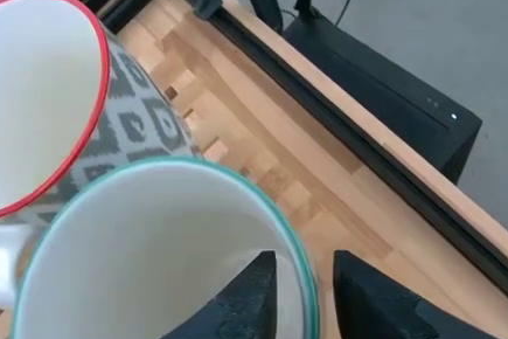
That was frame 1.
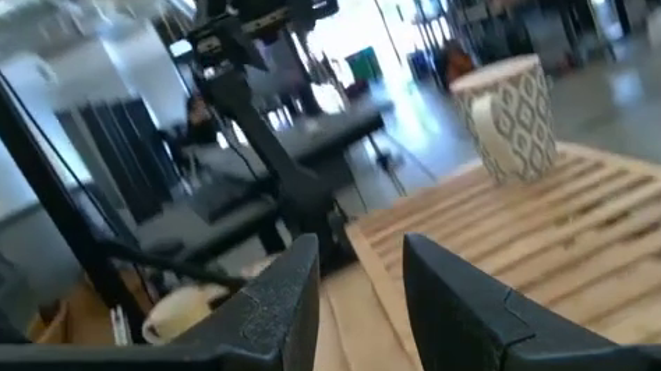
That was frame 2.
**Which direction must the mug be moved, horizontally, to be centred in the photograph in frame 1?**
Right.

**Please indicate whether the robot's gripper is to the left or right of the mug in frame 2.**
Left.

